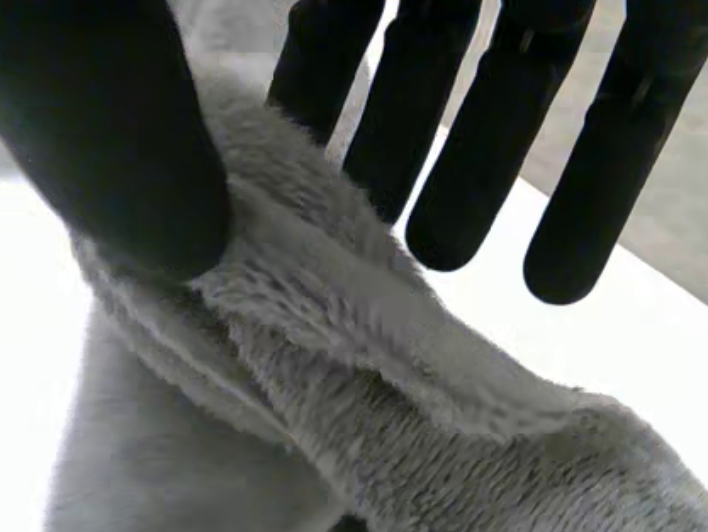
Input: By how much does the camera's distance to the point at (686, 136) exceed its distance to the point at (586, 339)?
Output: roughly 19.9 cm
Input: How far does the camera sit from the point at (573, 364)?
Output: roughly 42.8 cm
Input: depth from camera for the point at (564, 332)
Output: roughly 46.4 cm
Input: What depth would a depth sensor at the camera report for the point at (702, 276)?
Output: roughly 66.3 cm
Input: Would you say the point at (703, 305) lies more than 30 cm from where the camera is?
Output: yes
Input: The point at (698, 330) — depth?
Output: roughly 58.1 cm
